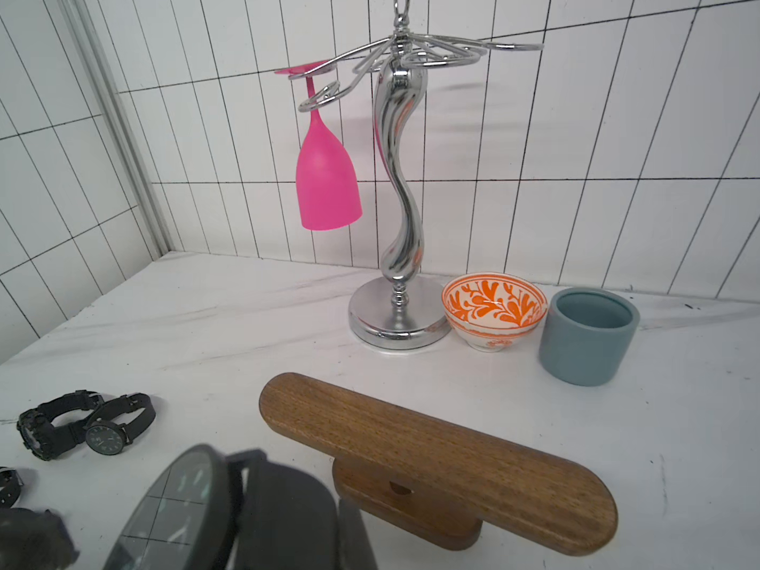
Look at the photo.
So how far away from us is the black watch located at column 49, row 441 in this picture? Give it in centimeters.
Roughly 37.9 cm.
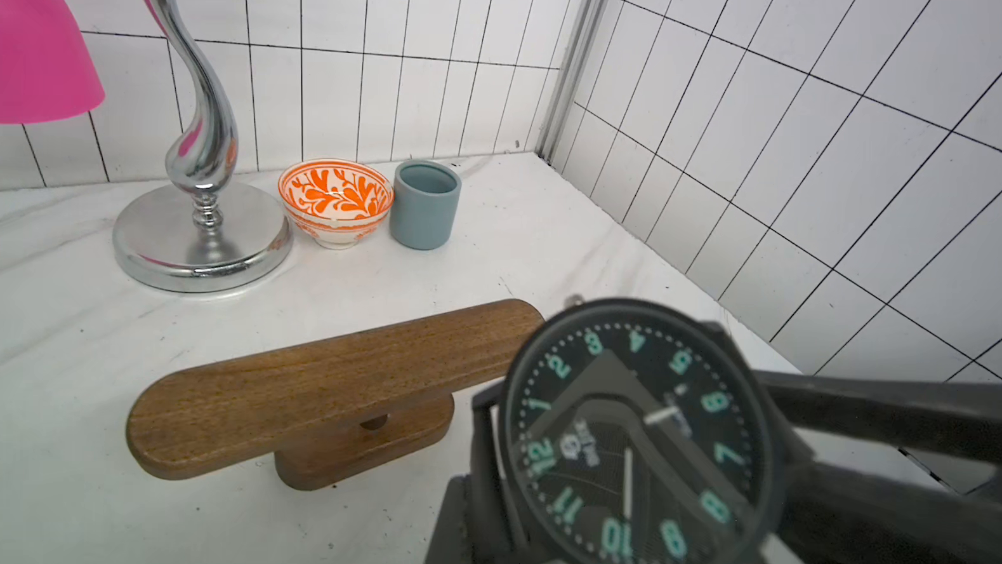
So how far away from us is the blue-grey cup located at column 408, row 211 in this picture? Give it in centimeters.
Roughly 45.9 cm.
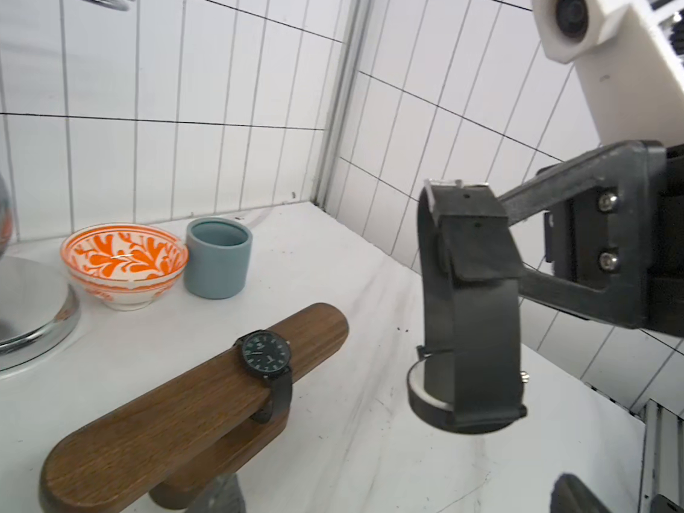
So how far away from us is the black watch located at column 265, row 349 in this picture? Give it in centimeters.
Roughly 32.9 cm.
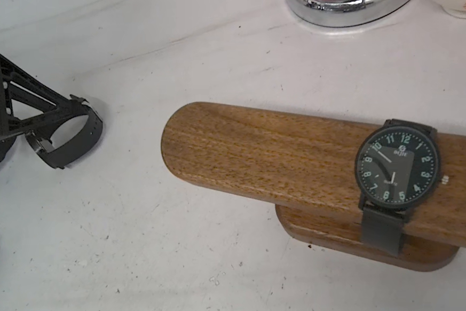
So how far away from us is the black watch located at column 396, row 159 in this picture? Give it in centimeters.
Roughly 19.9 cm.
